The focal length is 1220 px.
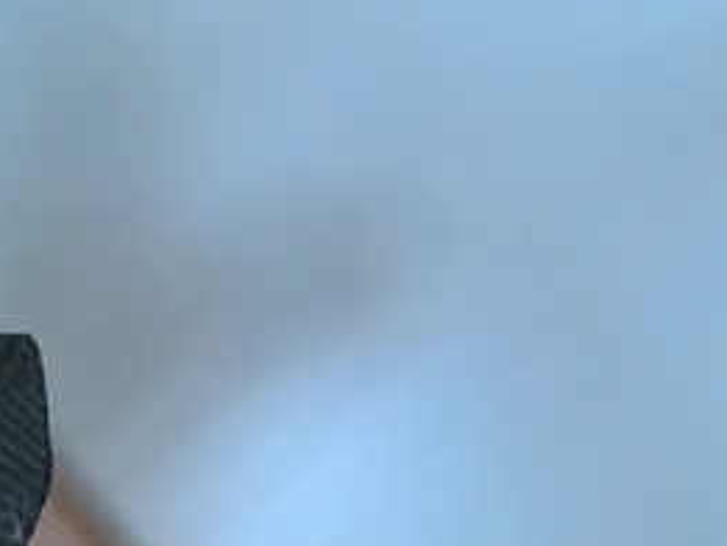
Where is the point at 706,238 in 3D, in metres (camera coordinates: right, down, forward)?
(0.132, -0.013, 0.473)

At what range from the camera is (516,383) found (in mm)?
462

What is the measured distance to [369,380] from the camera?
0.449 meters

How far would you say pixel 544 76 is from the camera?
45.1 centimetres

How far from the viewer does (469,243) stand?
0.453m

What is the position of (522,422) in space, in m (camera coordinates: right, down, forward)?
(0.060, 0.057, 0.464)

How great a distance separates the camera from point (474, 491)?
1.514 ft

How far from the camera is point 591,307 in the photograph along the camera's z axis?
0.466 meters

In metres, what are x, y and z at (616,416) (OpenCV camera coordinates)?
(0.098, 0.056, 0.473)

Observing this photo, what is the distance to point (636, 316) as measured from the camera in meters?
0.470

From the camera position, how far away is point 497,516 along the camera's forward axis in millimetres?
465

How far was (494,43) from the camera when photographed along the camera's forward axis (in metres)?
0.445
